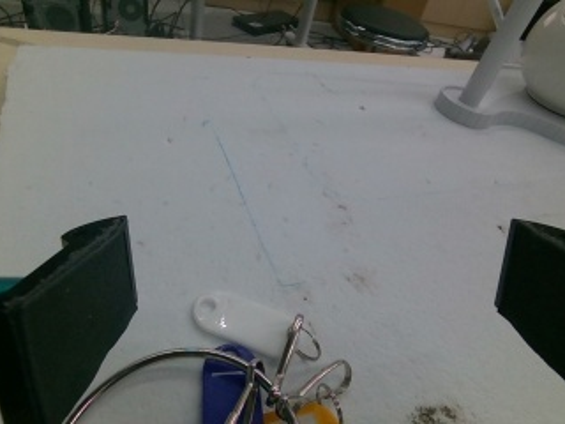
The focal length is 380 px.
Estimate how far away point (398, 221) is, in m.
0.245
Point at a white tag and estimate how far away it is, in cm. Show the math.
Location: (232, 317)
Opposite edges: (194, 304), (287, 338)
Apparent size = √((287 − 194)² + (338 − 304)²) = 99 px
True size ≈ 4.4 cm
Distance from the camera = focal length × true size ÷ apparent size = 380 × 4.4 ÷ 99 = 16.9 cm
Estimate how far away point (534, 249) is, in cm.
8.0
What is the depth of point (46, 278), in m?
0.059
